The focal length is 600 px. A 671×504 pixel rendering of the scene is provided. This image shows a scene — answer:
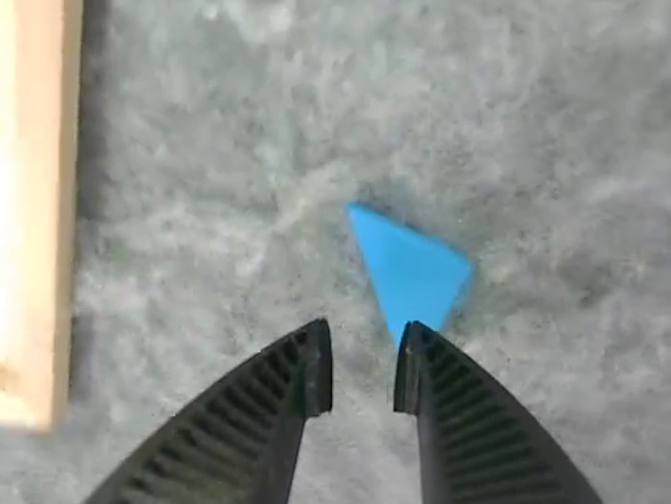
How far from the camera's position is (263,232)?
0.15 meters

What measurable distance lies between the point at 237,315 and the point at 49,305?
0.140 ft

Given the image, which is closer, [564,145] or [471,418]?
[471,418]

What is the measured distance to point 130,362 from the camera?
0.16 m

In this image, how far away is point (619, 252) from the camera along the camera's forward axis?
5.86 inches

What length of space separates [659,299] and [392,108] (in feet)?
0.28

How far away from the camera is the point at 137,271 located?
0.503ft

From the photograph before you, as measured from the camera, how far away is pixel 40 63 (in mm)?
135

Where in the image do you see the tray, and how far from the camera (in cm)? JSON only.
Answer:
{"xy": [48, 178], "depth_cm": 13.7}

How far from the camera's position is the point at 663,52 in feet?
0.44

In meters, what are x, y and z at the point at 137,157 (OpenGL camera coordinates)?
(-0.046, 0.022, -0.145)

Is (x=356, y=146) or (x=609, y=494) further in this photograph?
(x=609, y=494)

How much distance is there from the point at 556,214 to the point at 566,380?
4.7 centimetres

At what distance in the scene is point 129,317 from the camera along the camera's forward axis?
157mm

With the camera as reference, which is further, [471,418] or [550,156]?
[550,156]

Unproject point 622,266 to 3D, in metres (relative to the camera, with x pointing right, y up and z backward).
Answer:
(0.074, -0.004, -0.150)

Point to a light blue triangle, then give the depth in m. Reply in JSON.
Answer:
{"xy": [408, 265], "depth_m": 0.146}

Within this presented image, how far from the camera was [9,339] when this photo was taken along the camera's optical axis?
0.15 meters
